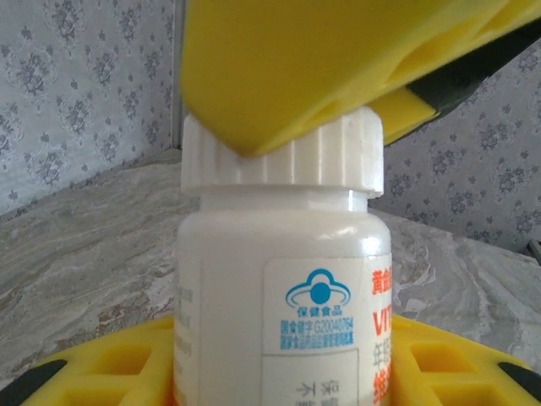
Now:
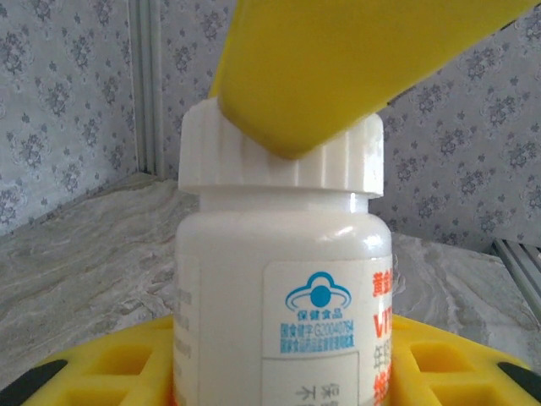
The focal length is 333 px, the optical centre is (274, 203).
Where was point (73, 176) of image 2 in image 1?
[112, 146]
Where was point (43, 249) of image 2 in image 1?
[83, 211]
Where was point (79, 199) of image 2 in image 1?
[115, 168]
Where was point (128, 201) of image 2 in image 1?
[162, 174]
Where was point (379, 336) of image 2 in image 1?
on the gripper
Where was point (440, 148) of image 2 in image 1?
[481, 142]
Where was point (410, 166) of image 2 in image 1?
[447, 159]
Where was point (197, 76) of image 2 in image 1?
hidden
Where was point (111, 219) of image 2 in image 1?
[146, 189]
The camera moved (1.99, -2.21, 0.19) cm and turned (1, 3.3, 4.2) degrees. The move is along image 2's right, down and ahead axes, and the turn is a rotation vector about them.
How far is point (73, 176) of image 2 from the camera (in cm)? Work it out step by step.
Match in image 1: (112, 146)
Lens distortion: small
Without the rotation = (112, 146) rotated by (-1, -3.3, -4.2) degrees = (84, 163)
Parallax in y = 163 − 176 = -13 px
Pixels from centre = 163 − 203 = -40 px
Depth = (focal length × move down − pixels from centre × move ahead) / parallax = (333 × (-2.21) − (-40) × 0.19) / (-13) = (-735.93 − (-7.6)) / (-13) = -728.33 / (-13) = 56.0 cm
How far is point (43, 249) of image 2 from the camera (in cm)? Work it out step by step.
Match in image 1: (83, 211)
Lens distortion: small
Without the rotation = (83, 211) rotated by (-1, -3.3, -4.2) degrees = (58, 232)
Parallax in y = 232 − 249 = -17 px
Pixels from centre = 232 − 203 = 29 px
Depth = (focal length × move down − pixels from centre × move ahead) / parallax = (333 × (-2.21) − 29 × 0.19) / (-17) = (-735.93 − 5.51) / (-17) = -741.44 / (-17) = 43.6 cm
